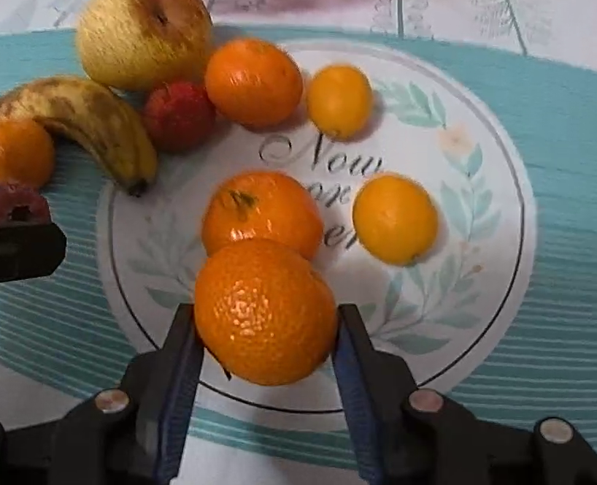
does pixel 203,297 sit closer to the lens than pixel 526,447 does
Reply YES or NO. NO
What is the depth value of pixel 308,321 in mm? 108 mm
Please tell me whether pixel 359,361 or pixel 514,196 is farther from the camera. Pixel 514,196
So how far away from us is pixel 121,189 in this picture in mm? 204 mm
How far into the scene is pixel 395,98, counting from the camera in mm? 220 mm
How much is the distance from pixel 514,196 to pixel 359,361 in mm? 136 mm
